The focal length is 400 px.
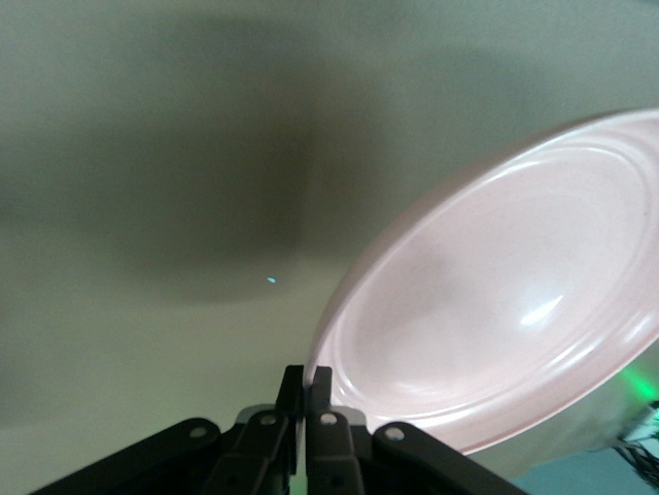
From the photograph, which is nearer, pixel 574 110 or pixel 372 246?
pixel 372 246

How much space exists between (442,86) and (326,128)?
0.276 feet

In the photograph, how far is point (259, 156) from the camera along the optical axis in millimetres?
263

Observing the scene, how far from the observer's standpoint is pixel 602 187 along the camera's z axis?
14.8 cm

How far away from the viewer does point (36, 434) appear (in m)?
0.361

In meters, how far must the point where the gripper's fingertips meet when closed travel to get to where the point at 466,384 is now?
0.089

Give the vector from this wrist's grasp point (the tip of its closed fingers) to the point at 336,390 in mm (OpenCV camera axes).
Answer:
(12, -3, 6)

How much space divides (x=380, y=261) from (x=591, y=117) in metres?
0.080

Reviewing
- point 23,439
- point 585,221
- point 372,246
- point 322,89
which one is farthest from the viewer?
point 23,439

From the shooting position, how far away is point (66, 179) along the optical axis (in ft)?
0.775

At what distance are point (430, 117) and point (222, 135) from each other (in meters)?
0.144

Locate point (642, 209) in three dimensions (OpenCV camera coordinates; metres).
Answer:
(0.124, -0.017, 0.158)

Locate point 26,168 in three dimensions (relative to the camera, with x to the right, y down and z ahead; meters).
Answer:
(-0.175, -0.048, 0.226)

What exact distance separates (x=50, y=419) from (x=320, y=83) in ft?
1.212

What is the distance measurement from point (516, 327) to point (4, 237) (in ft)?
0.988

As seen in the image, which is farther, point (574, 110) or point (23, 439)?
point (23, 439)

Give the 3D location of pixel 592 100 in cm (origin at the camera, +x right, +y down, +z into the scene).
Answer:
(20.7, -12.1, 31.5)

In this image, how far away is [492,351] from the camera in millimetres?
197

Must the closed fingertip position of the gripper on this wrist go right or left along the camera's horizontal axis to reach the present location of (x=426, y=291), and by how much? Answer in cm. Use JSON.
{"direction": "right", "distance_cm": 4.8}

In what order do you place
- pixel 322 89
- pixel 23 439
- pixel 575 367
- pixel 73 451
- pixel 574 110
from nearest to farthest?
pixel 575 367 < pixel 322 89 < pixel 574 110 < pixel 23 439 < pixel 73 451

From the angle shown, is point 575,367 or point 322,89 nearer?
point 575,367

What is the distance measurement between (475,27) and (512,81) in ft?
0.178

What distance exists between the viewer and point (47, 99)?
20.9 centimetres

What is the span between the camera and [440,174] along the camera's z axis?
12.41 inches

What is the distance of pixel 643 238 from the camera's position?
0.554 ft

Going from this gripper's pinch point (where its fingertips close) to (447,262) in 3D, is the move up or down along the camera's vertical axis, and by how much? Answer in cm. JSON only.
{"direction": "up", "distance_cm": 5.8}

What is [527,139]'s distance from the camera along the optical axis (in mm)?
117
